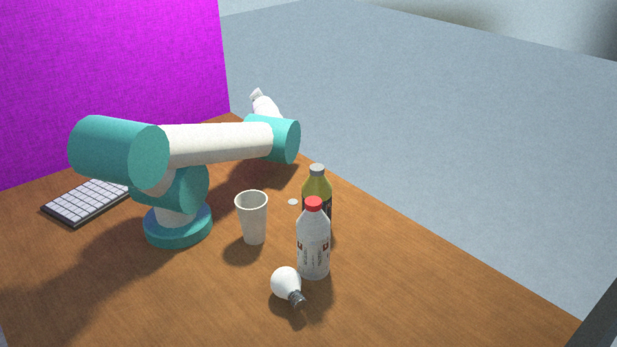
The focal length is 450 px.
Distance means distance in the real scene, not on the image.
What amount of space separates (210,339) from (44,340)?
274mm

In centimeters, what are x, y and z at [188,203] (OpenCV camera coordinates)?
(-23.6, 5.9, 87.5)

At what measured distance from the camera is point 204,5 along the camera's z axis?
126.1 centimetres

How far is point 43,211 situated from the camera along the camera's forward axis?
101.7cm

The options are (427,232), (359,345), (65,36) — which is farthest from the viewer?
(65,36)

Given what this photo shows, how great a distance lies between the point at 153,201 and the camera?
0.872 meters

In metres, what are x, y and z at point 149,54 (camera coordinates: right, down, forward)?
(-0.434, -0.323, 1.214)

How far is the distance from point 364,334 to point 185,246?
0.404 m

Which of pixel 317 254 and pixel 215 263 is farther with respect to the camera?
pixel 215 263

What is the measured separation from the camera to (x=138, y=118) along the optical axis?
127.1 centimetres

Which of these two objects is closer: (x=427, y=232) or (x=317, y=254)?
(x=317, y=254)

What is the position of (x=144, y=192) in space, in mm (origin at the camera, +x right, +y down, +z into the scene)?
(-308, 36, 838)

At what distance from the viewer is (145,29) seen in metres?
1.180

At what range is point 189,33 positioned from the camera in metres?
1.265

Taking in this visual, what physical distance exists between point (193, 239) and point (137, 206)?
0.690 ft

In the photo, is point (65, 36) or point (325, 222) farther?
point (65, 36)

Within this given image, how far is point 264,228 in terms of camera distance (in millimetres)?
911

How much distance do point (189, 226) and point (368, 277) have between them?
37.9 cm

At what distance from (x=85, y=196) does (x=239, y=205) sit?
1.327 feet

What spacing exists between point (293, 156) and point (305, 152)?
179.7cm

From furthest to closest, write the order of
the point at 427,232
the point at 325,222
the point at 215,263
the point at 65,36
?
the point at 65,36
the point at 427,232
the point at 215,263
the point at 325,222

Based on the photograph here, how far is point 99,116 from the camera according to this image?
74.7 centimetres

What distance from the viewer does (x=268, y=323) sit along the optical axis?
0.761 meters
